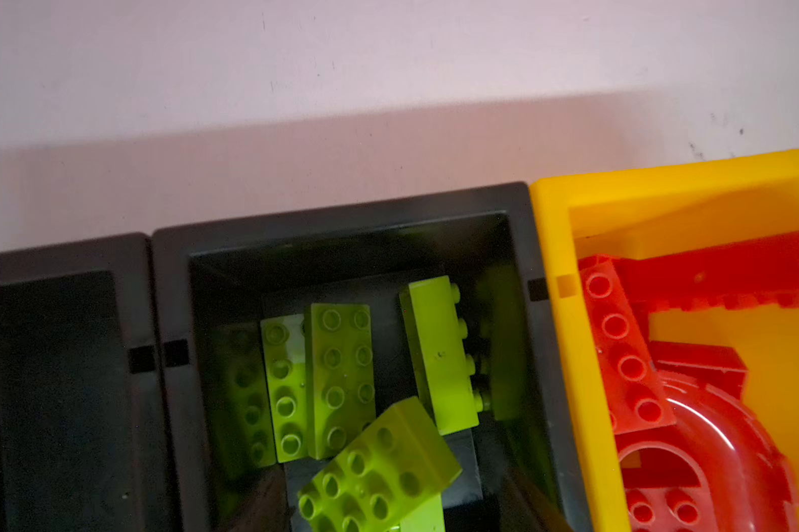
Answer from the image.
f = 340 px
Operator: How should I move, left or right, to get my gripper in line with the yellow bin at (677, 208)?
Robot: Right.
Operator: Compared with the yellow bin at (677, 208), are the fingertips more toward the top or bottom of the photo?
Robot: Bottom.
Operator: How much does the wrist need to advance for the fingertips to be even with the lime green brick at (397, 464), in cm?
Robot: 2.6 centimeters.
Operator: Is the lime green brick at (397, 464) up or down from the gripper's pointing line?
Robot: Down.
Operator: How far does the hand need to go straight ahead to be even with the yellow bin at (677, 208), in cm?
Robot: 7.2 centimeters.
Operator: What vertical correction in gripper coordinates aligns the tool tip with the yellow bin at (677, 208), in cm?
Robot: Up 5.7 centimeters.
